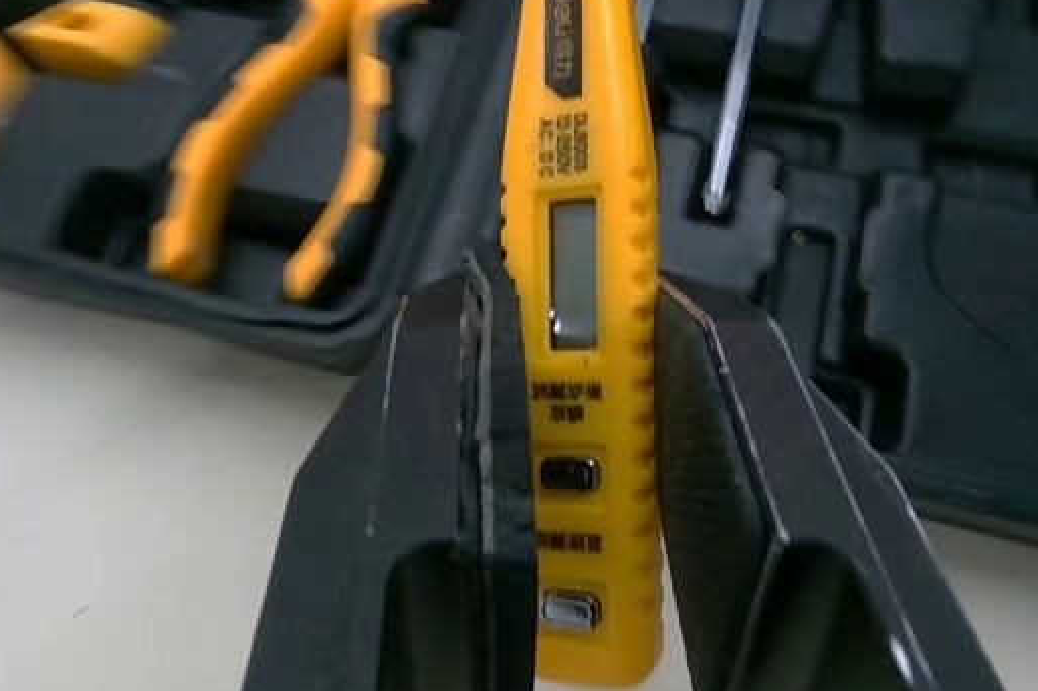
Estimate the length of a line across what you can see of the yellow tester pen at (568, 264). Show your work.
Physical size: about 1.7 cm
Endpoints: (508, 265), (657, 263)
Apparent size = sqrt((657 - 508)^2 + (265 - 263)^2) = 149 px
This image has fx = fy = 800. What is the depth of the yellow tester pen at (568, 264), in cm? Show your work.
Depth = focal length * physical size / apparent size = 800 * 1.7 / 149 = 9.1 cm
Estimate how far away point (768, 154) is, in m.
0.19
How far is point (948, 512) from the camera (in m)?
0.15
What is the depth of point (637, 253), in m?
0.09
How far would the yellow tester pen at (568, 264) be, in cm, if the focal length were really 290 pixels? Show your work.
Depth = focal length * physical size / apparent size = 290 * 1.7 / 149 = 3.3 cm
